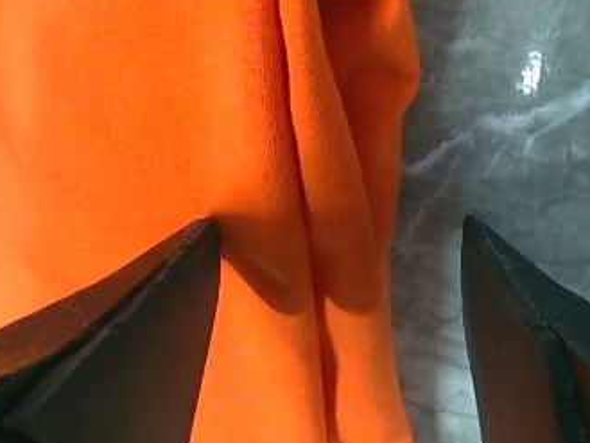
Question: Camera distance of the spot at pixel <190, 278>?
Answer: Approximately 13.1 cm.

